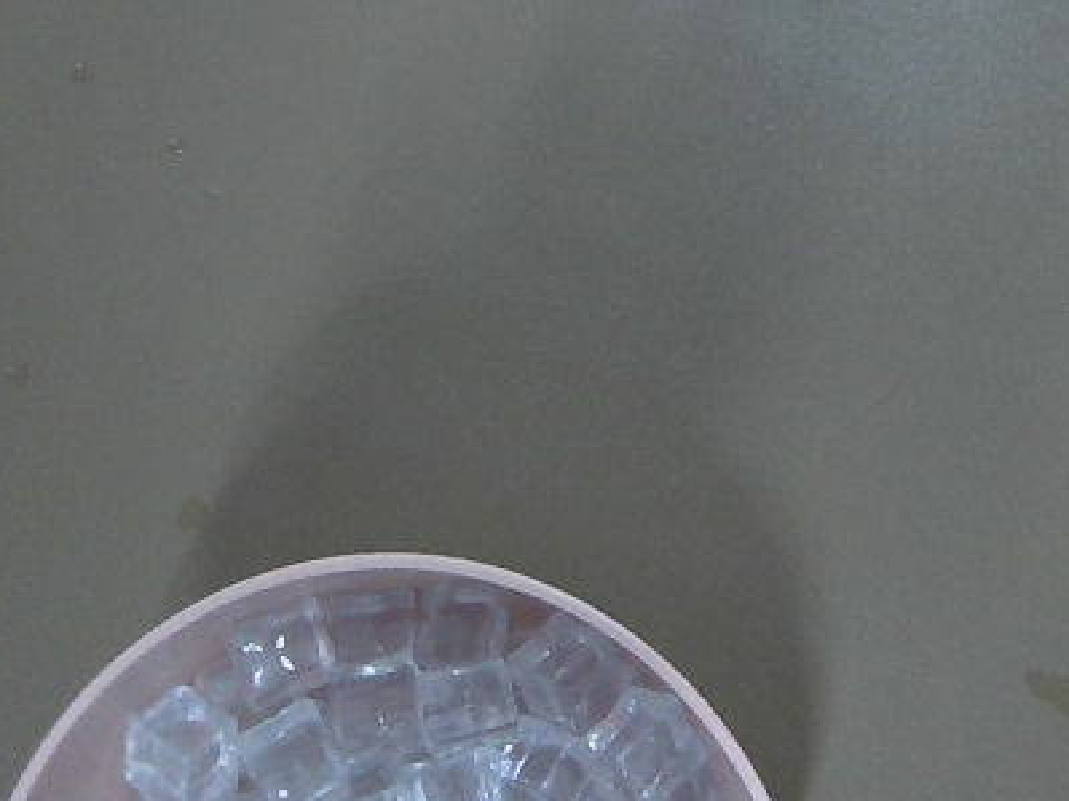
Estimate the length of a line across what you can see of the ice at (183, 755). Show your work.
Physical size: about 2.9 cm
Endpoints: (137, 789), (230, 721)
Size in the image = sqrt((230 - 137)^2 + (789 - 721)^2) = 115 px
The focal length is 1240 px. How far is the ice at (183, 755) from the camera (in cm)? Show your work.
Distance from the camera = focal length * physical size / size in the image = 1240 * 2.9 / 115 = 31.3 cm
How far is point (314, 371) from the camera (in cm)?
39.8
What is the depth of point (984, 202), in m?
0.399
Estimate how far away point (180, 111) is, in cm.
40.9
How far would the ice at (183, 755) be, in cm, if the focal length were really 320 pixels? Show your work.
Distance from the camera = focal length * physical size / size in the image = 320 * 2.9 / 115 = 8.1 cm
